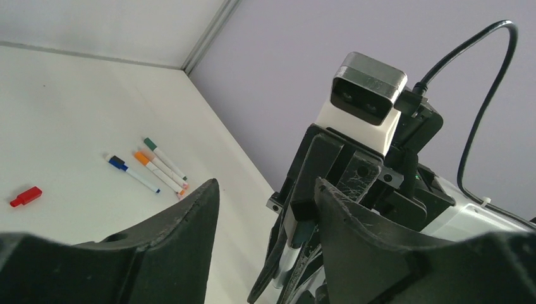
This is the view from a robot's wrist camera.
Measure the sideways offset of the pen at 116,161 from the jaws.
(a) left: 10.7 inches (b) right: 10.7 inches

a

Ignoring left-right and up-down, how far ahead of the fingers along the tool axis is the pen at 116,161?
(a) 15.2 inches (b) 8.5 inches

b

